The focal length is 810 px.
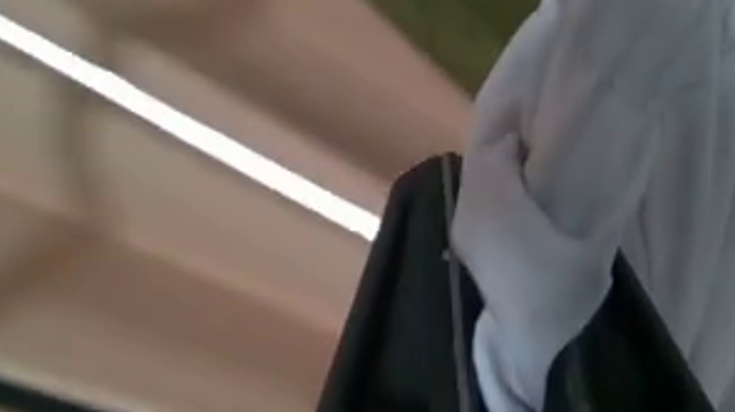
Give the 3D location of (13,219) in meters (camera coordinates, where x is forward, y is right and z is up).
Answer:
(0.528, -0.224, -0.009)

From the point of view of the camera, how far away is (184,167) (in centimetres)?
56.9

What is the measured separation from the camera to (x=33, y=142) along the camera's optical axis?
0.513 metres

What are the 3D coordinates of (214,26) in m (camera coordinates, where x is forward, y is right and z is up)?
(0.534, -0.098, 0.116)

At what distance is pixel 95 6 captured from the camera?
500 millimetres

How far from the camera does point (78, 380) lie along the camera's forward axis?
1.979ft

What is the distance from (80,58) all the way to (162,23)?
0.054 m

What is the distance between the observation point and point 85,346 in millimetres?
593

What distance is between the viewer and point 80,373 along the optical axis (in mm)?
601

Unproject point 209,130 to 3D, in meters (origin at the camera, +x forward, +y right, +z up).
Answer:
(0.570, -0.109, 0.052)

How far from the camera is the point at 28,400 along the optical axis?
468 mm

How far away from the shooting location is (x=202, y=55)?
1.773 ft

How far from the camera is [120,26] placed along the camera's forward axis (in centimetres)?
51.0
